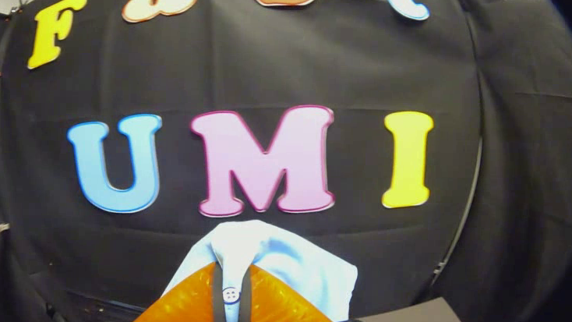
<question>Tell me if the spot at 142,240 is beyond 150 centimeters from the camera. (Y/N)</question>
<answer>N</answer>
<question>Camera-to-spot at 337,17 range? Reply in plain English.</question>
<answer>I'd estimate 59.1 centimeters.</answer>
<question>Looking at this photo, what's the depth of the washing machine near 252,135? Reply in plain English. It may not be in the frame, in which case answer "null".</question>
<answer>null</answer>
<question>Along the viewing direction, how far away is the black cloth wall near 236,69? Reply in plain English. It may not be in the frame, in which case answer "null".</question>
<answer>Roughly 59.1 centimeters.</answer>
